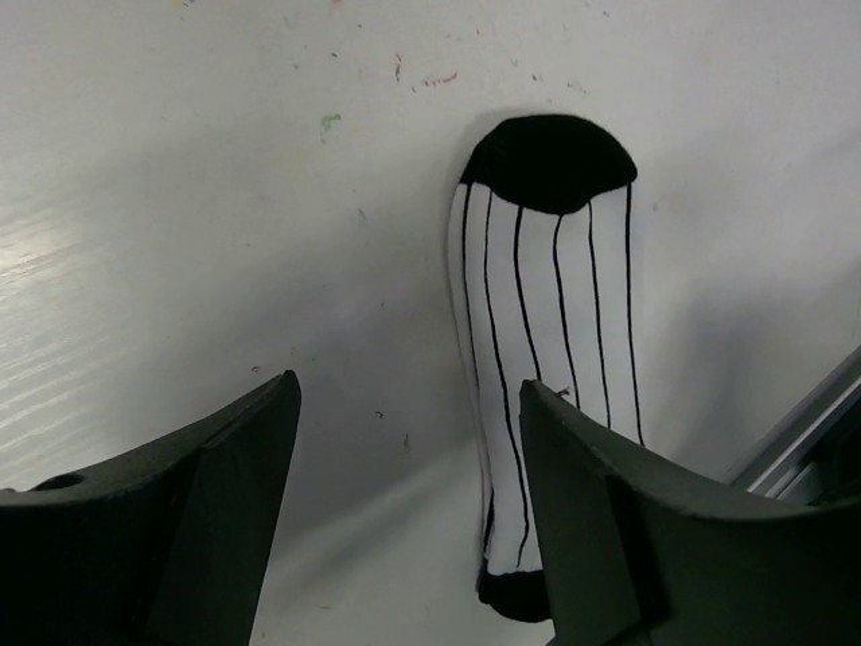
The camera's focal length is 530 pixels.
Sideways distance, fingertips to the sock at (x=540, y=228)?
right: 4.7 cm
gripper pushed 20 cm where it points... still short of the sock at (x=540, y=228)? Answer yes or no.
no
